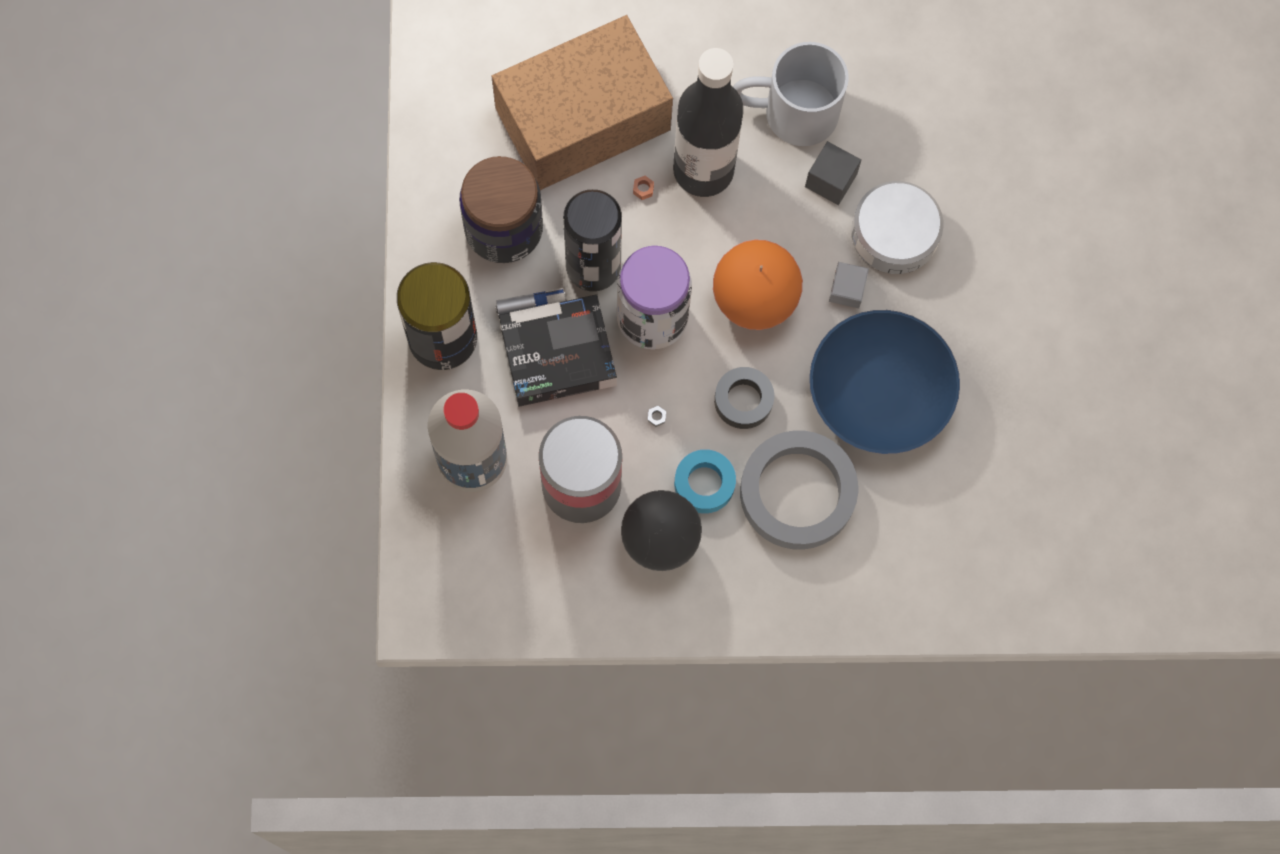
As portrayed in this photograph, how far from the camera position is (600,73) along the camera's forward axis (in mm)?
1980

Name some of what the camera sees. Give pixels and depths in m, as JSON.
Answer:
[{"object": "ball", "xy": [661, 530], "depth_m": 1.862}]

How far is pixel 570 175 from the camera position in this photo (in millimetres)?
2028

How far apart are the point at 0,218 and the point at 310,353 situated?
0.45 metres

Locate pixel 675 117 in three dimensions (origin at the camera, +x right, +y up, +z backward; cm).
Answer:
(3.5, 30.3, -205.1)

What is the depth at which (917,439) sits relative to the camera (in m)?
1.94

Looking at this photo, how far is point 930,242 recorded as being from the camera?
1982mm

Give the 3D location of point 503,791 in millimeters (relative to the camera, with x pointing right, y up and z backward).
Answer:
(-166, -444, -2547)

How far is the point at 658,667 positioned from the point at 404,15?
911mm

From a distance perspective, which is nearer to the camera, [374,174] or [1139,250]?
[1139,250]

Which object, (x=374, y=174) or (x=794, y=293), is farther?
(x=374, y=174)

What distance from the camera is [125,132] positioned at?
109.28 inches

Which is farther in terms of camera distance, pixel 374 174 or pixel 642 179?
pixel 374 174

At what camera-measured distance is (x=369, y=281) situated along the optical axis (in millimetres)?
2724

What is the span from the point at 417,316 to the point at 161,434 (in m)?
0.91

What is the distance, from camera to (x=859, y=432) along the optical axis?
6.415 feet

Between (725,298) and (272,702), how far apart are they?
0.94m

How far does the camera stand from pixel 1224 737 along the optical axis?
101.56 inches
